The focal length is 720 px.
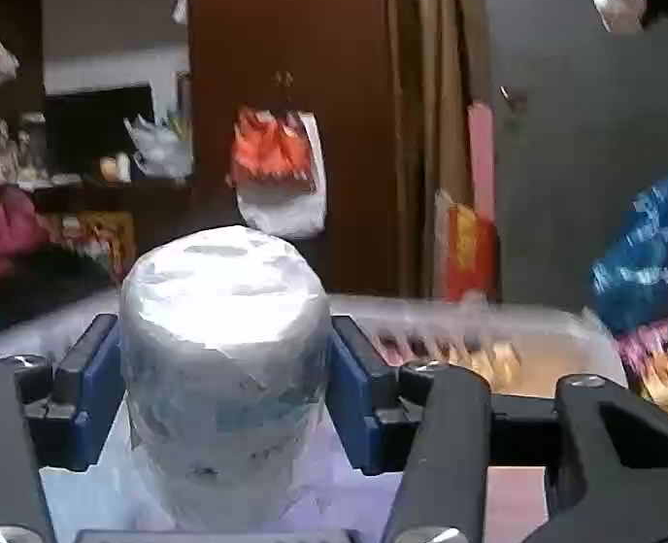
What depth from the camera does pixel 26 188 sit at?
2997mm

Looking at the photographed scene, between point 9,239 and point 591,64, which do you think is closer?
point 9,239

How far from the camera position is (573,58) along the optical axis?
8.341 ft

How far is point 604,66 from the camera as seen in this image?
99.36 inches

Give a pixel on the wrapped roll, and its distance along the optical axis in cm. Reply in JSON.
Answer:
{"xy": [221, 386], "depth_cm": 12.9}

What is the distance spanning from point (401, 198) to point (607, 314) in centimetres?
113.1

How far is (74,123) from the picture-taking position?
3106 mm

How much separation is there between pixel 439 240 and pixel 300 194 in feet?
1.799

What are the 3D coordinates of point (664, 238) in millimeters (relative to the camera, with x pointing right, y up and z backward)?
(747, 50, -1517)

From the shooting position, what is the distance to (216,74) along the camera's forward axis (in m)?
2.611

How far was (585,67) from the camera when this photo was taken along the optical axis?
99.98 inches

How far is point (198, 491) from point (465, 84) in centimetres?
277.4

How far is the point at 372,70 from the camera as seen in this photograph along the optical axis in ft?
8.036

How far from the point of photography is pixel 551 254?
2693mm

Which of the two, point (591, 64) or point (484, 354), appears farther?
point (591, 64)

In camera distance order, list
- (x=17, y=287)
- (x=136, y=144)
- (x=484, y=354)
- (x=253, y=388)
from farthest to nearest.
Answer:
1. (x=136, y=144)
2. (x=17, y=287)
3. (x=484, y=354)
4. (x=253, y=388)

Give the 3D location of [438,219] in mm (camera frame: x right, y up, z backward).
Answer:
(389, 188, -2687)

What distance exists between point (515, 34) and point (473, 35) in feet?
0.621
